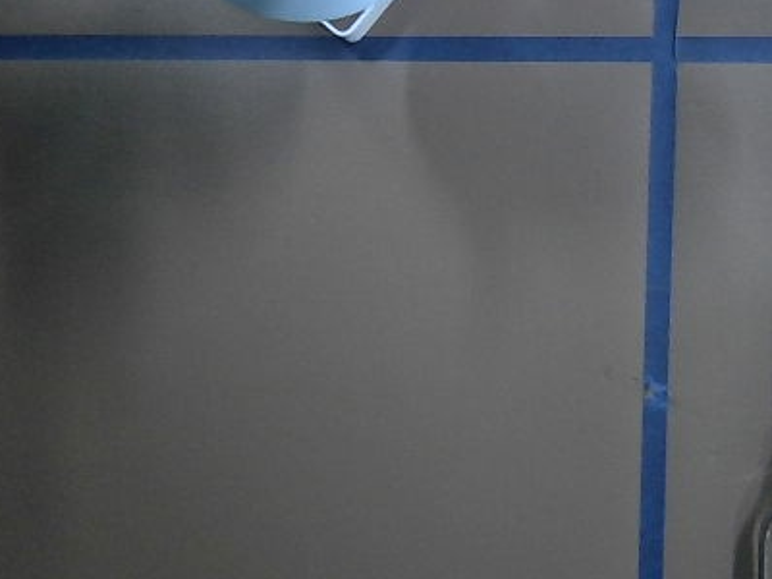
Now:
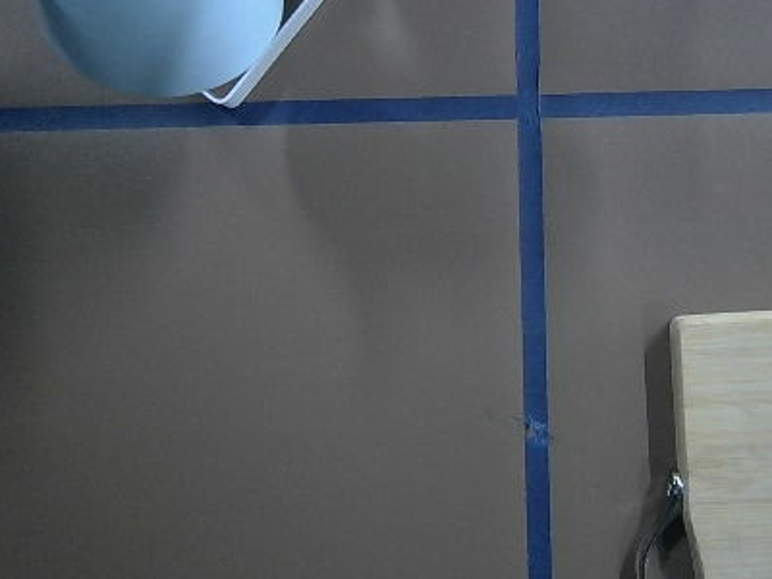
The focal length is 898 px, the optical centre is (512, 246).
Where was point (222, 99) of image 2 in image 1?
[345, 31]
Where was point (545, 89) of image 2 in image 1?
[683, 31]
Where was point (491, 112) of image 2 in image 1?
[624, 54]
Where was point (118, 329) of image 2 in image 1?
[230, 266]
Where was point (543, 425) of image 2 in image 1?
[663, 387]
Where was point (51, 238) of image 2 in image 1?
[165, 170]
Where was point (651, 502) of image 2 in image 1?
out of view
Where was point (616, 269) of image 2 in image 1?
[750, 226]
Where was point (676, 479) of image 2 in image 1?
out of view
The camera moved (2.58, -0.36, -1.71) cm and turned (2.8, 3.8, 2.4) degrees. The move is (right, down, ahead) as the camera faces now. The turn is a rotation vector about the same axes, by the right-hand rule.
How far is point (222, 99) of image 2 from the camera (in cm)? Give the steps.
Same point in image 1: (345, 31)
Lens distortion: small
Without the rotation = (345, 31) rotated by (-2.8, -3.8, -2.4) degrees = (277, 82)
Shift in x = 277 - 222 = 55 px
Pixels from centre = 277 - 512 = -235 px
Depth = (focal length * move right - pixels from centre * move ahead) / shift = (898 * 2.58 - (-235) * (-1.71)) / 55 = (2316.84 - 401.85) / 55 = 1914.99 / 55 = 34.8 cm
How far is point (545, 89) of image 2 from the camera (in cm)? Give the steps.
Same point in image 1: (683, 31)
Lens distortion: small
Without the rotation = (683, 31) rotated by (-2.8, -3.8, -2.4) degrees = (612, 73)
Shift in x = 612 - 545 = 67 px
Pixels from centre = 612 - 512 = 100 px
Depth = (focal length * move right - pixels from centre * move ahead) / shift = (898 * 2.58 - 100 * (-1.71)) / 67 = (2316.84 - (-171)) / 67 = 2487.84 / 67 = 37.1 cm
